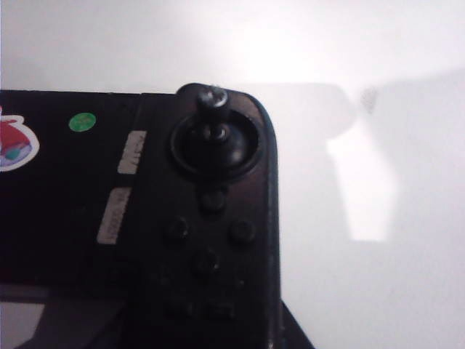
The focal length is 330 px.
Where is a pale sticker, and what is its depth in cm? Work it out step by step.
Position in the image: (110, 225)
Endpoints: (105, 243), (121, 187)
Apparent size = √((121 - 105)² + (243 - 187)²) = 58 px
Physical size ≈ 1.9 cm
Distance from the camera = focal length · physical size / apparent size = 330 · 1.9 / 58 = 10.8 cm
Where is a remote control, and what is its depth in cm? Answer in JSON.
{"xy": [139, 198], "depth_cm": 9.7}
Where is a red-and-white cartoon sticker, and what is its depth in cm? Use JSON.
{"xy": [18, 139], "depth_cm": 12.2}
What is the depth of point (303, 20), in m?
0.202
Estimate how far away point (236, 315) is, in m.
0.078
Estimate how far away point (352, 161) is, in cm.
14.8
